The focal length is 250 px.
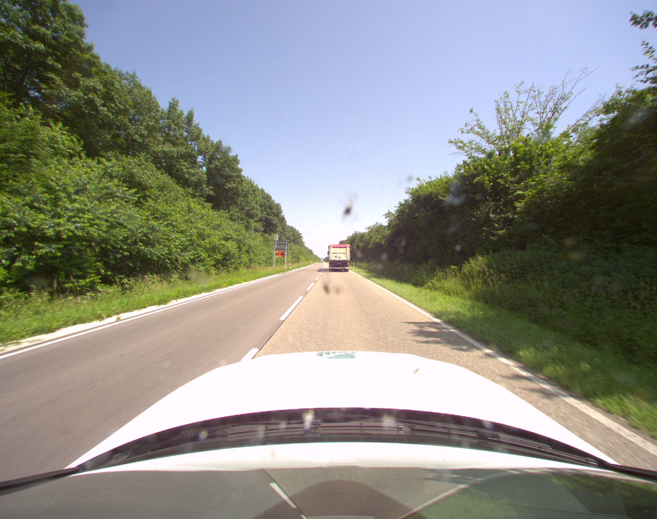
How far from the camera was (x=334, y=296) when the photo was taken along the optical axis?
10.2m

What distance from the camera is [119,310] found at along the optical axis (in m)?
7.01

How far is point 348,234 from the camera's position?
2990 inches

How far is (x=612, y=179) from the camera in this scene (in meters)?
6.51

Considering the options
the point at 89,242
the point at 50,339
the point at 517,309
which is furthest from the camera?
the point at 89,242

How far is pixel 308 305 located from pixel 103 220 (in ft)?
35.7

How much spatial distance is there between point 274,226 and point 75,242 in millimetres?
61377

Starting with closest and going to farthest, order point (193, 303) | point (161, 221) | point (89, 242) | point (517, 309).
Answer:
point (517, 309) → point (193, 303) → point (89, 242) → point (161, 221)

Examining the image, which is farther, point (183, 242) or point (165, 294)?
point (183, 242)

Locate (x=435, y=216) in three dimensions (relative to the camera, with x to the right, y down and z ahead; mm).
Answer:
(7373, -2969, 17733)

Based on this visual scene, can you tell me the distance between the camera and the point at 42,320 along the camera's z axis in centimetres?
574

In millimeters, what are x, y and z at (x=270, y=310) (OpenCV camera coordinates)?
(-1909, 1571, 7455)

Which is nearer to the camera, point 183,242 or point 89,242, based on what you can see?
point 89,242

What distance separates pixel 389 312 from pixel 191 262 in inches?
658

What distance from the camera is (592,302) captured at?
527 centimetres

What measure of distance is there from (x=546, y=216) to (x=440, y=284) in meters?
4.77

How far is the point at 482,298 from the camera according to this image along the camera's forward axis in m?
8.19

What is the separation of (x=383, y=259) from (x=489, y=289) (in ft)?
84.3

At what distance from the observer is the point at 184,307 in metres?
7.96

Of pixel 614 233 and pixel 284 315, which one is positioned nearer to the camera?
pixel 284 315

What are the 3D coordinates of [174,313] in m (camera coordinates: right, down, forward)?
(-4.55, 1.58, 7.06)

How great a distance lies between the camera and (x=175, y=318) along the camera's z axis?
21.1 feet

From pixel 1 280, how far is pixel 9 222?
71.4 inches
